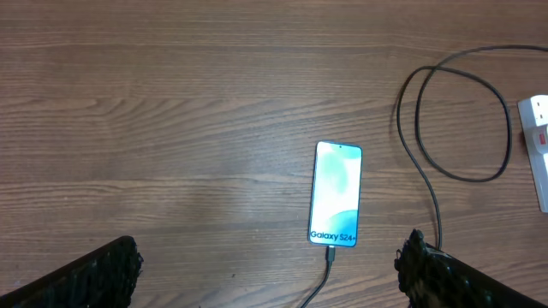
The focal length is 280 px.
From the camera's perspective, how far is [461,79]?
505 mm

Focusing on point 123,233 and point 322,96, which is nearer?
point 123,233

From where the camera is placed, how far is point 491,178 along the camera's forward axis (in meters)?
0.481

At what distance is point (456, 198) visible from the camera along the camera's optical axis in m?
0.467

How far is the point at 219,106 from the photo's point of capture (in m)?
0.437

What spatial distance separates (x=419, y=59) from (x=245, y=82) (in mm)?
317

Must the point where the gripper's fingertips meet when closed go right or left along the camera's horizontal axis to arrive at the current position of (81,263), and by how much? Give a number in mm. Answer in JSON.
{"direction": "left", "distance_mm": 49}

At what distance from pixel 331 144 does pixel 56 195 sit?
1.343 ft

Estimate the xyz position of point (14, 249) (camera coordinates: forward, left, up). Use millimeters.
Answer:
(371, 349, -128)

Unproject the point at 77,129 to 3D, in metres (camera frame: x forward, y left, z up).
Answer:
(0.404, 0.289, 0.036)

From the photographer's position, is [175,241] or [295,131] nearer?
[175,241]

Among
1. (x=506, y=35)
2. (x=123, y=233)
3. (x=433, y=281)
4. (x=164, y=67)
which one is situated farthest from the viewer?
(x=506, y=35)

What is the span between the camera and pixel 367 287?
0.424m

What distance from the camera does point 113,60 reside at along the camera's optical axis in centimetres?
42.7

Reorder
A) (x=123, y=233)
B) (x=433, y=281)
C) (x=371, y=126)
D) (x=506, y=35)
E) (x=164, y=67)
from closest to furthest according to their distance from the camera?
(x=433, y=281), (x=123, y=233), (x=164, y=67), (x=371, y=126), (x=506, y=35)

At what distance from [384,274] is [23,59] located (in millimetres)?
635

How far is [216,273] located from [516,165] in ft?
1.792

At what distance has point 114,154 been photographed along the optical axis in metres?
0.405

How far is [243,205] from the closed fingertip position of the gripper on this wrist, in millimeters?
330

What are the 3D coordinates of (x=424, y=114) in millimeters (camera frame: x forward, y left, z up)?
(483, -261, 70)

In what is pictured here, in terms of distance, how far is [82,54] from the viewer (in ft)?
1.386

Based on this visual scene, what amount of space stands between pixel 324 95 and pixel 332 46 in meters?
0.092

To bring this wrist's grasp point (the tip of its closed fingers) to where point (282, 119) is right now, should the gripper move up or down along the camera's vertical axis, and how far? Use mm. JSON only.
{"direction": "up", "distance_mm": 90}

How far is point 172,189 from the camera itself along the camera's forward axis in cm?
40.9

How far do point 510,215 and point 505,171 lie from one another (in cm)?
7.6

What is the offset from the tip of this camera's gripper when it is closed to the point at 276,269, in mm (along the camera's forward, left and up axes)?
(316, -3, -137)

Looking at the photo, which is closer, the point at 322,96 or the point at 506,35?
the point at 322,96
